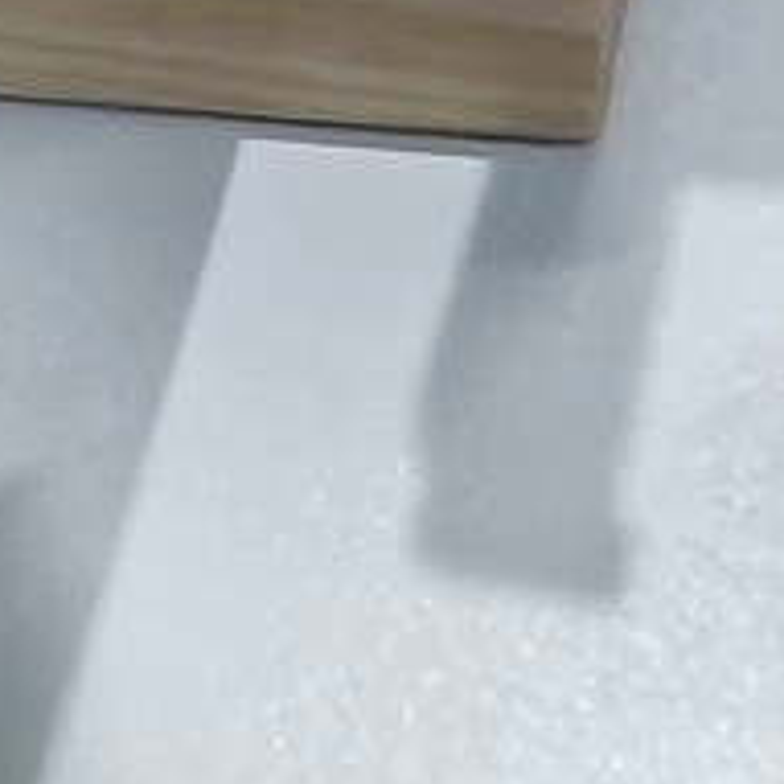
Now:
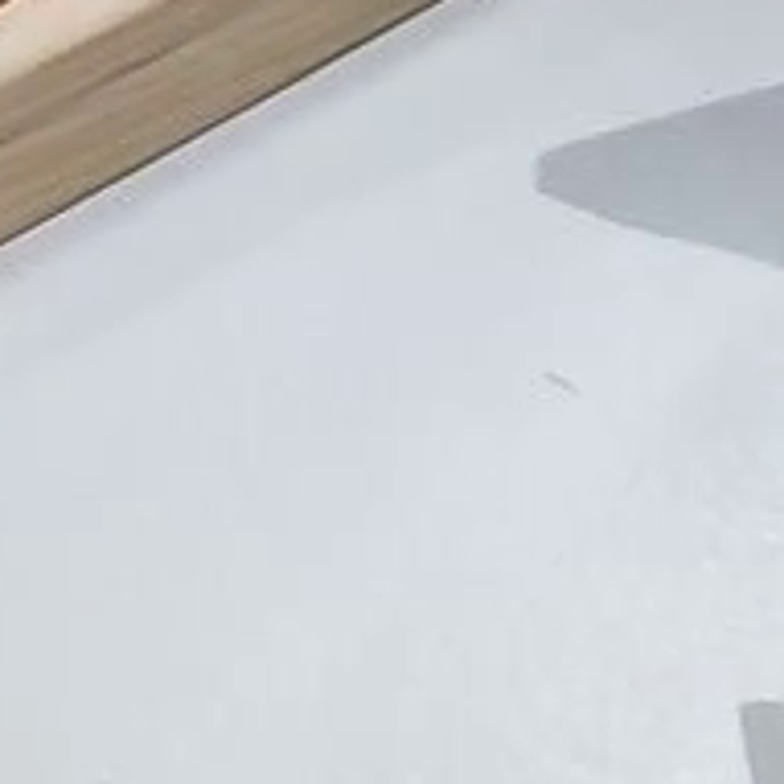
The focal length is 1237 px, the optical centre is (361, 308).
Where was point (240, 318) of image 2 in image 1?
out of view
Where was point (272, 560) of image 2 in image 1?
out of view
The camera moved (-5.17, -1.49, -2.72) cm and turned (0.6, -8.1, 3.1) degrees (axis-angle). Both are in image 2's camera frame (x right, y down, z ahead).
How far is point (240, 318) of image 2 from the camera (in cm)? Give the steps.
Same point in image 1: out of view, so can't triangulate
Depth by eye: about 18.3 cm
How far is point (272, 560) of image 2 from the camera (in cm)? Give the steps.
Same point in image 1: out of view, so can't triangulate
Depth by eye: about 15.6 cm
